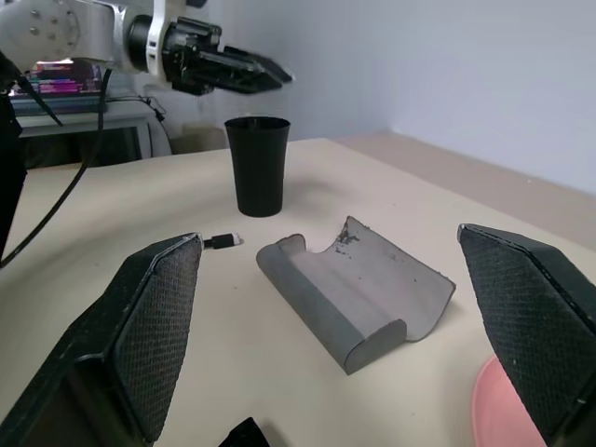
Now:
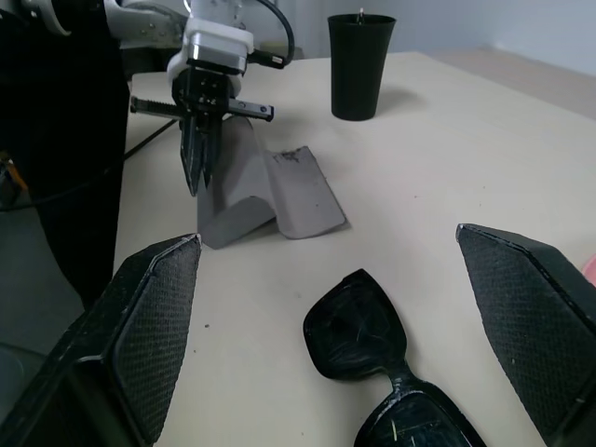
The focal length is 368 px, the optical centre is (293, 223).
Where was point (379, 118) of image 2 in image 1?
[288, 210]
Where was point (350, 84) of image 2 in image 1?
[253, 184]
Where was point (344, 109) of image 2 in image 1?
[250, 207]
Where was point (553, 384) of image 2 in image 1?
on the gripper
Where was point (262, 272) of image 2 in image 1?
hidden
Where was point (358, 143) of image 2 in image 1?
[264, 244]
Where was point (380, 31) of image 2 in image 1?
[276, 135]
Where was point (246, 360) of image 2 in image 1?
out of view
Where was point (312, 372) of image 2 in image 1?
out of view
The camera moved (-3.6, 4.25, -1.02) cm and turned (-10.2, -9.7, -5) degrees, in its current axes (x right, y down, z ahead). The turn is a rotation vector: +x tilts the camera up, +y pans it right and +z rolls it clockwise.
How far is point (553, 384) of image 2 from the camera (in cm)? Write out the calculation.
Same point in image 1: it moves with the camera, so can't triangulate
Depth ≈ 6.5 cm
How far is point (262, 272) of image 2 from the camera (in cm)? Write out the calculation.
Same point in image 1: hidden, so can't triangulate
Depth ≈ 26.2 cm
